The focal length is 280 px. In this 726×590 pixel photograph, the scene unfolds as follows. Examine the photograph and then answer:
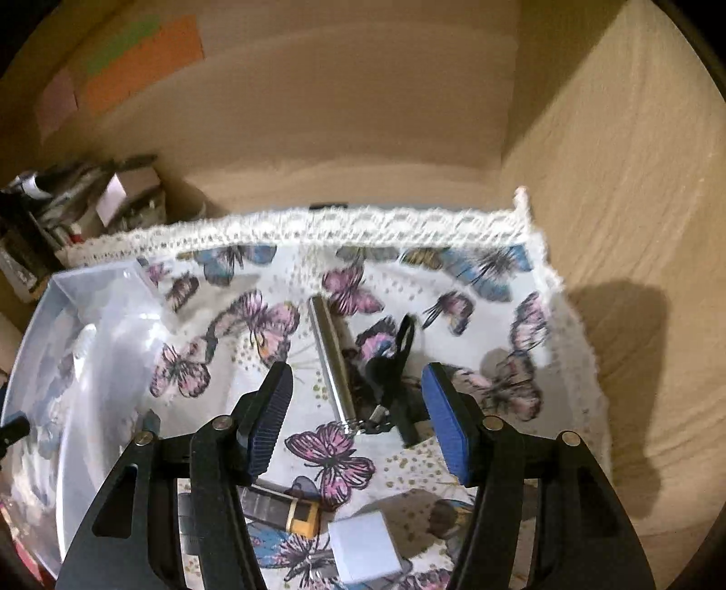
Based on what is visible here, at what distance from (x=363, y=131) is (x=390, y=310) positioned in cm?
19.0

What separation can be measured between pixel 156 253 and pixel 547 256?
39.2 cm

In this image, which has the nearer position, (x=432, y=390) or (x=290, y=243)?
(x=432, y=390)

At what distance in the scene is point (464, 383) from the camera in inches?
6.69

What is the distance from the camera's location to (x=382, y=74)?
202 millimetres

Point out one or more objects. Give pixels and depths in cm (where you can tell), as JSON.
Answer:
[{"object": "black strap", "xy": [399, 350], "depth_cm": 18.4}, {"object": "silver metal cylinder", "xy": [331, 359], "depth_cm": 17.6}, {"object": "white cube", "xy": [368, 545]}]

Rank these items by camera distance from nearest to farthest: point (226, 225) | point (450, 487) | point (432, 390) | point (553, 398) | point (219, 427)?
point (219, 427) → point (432, 390) → point (450, 487) → point (553, 398) → point (226, 225)

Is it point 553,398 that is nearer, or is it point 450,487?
point 450,487

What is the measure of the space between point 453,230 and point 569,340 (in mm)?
140

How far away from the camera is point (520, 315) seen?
0.640 feet

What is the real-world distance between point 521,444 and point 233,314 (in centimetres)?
21.5

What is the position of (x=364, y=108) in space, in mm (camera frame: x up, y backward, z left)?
(194, -233, -9)

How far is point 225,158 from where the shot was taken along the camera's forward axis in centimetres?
27.7

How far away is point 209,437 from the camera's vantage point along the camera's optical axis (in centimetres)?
6.5

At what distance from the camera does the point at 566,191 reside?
0.150 metres

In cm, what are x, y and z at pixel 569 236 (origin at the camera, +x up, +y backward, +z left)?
(4.7, -15.5, -15.4)

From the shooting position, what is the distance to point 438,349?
18.7 cm

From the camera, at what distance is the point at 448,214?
0.792ft
